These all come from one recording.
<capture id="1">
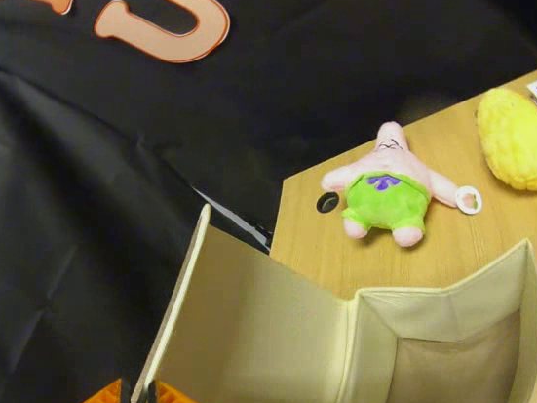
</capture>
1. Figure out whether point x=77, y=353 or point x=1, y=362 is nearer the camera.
point x=1, y=362
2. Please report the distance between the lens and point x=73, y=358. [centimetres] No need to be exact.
53 centimeters
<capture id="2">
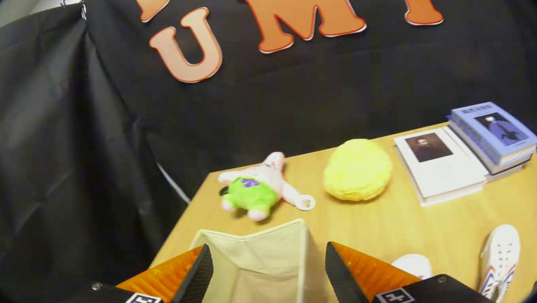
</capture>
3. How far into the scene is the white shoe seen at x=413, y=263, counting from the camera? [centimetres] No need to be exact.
26 centimeters
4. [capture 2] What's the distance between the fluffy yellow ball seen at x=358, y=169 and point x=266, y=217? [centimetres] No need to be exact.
25 centimeters
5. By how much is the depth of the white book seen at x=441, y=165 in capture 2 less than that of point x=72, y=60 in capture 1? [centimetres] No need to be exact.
33 centimeters
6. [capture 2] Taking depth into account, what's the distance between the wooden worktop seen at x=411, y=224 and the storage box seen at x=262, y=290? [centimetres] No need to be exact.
30 centimeters
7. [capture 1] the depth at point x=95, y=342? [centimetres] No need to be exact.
58 centimeters
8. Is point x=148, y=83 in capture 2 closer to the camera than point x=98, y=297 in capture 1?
no
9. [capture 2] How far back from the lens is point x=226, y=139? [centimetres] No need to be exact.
91 centimeters
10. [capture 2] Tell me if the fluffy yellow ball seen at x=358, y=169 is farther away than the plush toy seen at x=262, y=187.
no
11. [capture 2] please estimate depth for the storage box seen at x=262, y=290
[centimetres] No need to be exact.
32 centimeters
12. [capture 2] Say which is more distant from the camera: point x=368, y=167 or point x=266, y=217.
point x=266, y=217
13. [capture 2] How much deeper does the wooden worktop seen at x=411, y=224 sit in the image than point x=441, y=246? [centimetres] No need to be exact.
8 centimeters
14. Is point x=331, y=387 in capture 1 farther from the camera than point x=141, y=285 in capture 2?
yes
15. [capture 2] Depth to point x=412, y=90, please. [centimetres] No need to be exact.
61 centimeters
